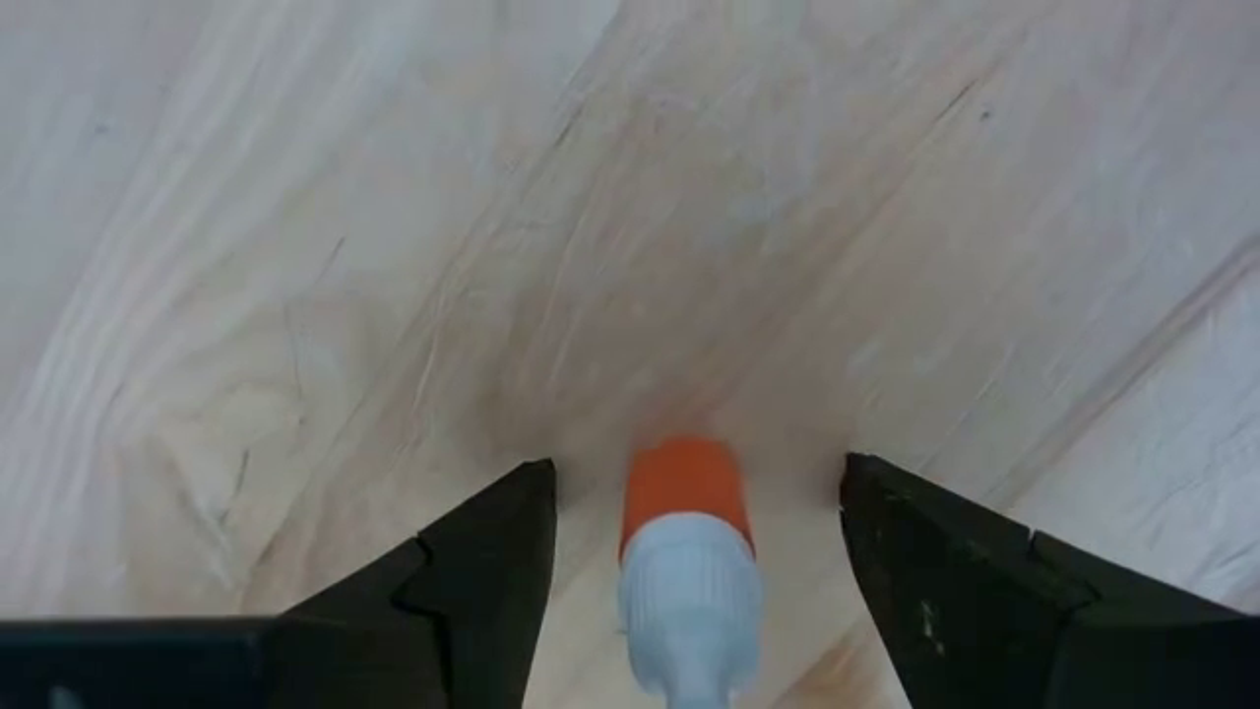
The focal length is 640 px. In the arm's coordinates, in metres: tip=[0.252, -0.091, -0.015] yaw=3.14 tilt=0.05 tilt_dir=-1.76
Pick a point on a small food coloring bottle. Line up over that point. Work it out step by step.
Small food coloring bottle: at (686, 501)
Spot straight below the gripper: (694, 472)
Offset right in the picture: about -0.003 m
Offset up in the picture: about 0.006 m (measured parallel to the ground, though from here the point appears below the landing spot)
Picture right, in the arm's axes = (cos(yaw), sin(yaw)) = (cos(3.14), sin(3.14)) = (-1.000, 0.002)
Picture up, in the arm's axes = (-sin(yaw), cos(yaw)) = (-0.002, -1.000)
Move = offset right * picture right + offset up * picture up = -0.003 * (-1.000, 0.002) + 0.006 * (-0.002, -1.000) = (0.003, -0.006) m
New position = tip + move = (0.252, -0.091) + (0.003, -0.006) = (0.255, -0.097) m
Length of the move = sqrt(0.003^2 + (-0.006)^2) = 0.007 m
Lined up before moving (within 0.02 m)? 0.007 < 0.02, so yes
